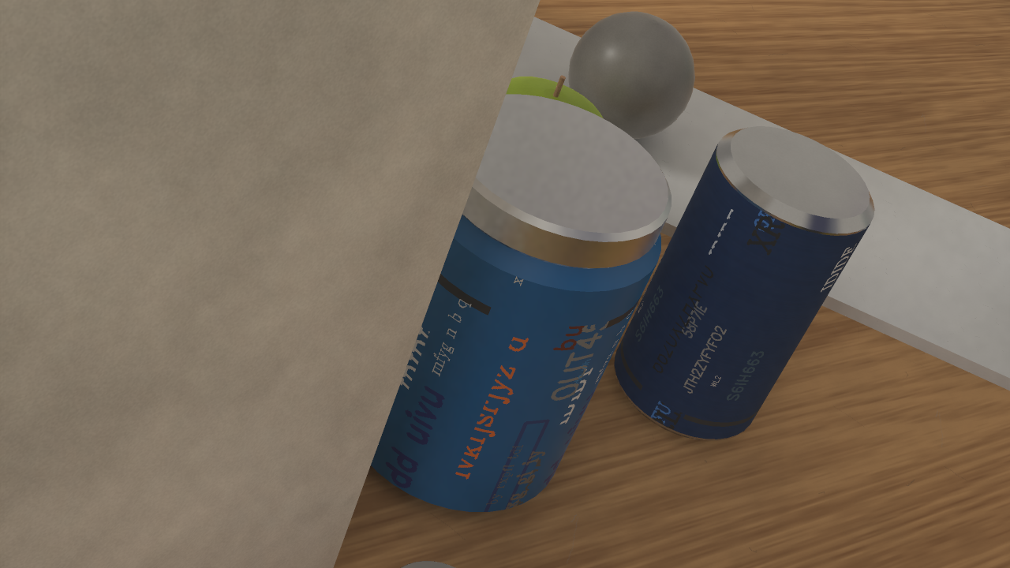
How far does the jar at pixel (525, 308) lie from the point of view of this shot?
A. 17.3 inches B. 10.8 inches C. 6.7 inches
A
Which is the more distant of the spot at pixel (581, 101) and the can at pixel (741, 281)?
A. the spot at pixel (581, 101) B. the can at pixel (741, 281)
A
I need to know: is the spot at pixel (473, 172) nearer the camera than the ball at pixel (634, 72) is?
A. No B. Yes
B
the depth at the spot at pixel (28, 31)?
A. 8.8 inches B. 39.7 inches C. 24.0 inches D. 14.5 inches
A
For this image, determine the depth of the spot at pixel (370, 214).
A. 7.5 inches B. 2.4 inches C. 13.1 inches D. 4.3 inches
C
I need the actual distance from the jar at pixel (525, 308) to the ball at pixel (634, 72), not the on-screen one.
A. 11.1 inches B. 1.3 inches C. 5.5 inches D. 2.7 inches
A
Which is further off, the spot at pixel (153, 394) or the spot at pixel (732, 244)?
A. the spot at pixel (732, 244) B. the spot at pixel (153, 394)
A
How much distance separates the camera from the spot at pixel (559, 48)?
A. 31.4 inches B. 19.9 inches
A
